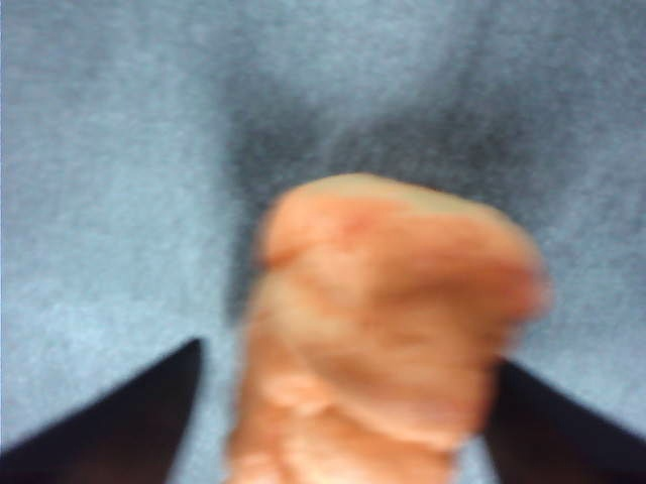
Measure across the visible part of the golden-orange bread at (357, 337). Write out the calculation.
True span ≈ 5.3 cm
Edges: (248, 321), (500, 358)
Span in pixels = √((500 − 248)² + (358 − 321)²) = 255 px
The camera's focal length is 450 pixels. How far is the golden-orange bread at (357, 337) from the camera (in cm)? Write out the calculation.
Distance = focal length × true span / span in pixels = 450 × 5.3 / 255 = 9.4 cm
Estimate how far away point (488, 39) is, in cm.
10.1
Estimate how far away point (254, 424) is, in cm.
9.8
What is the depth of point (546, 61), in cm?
10.1
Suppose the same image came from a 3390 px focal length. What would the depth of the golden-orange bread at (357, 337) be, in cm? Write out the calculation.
Distance = focal length × true span / span in pixels = 3390 × 5.3 / 255 = 70.5 cm
